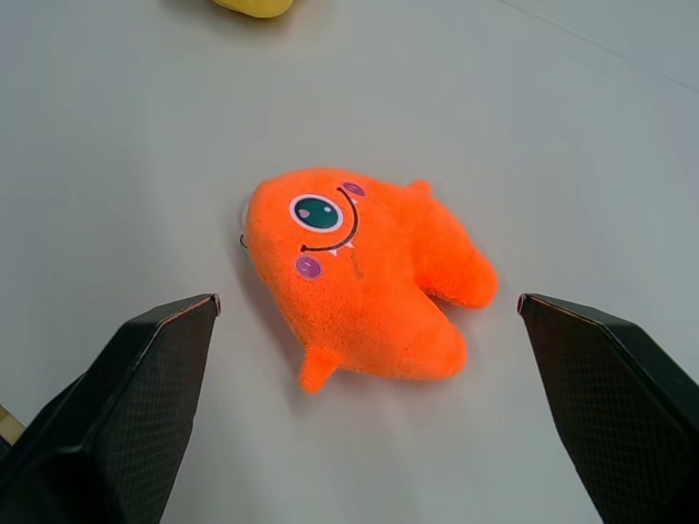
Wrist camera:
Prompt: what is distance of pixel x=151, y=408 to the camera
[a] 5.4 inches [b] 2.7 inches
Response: b

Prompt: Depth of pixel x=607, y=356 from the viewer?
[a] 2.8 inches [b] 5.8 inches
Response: a

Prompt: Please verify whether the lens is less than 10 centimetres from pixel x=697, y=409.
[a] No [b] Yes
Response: b

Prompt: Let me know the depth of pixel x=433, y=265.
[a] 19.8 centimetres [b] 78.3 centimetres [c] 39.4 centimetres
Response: a

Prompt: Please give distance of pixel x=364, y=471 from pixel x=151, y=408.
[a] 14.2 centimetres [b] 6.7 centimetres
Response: a

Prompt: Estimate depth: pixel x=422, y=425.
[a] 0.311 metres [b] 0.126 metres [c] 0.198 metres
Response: c

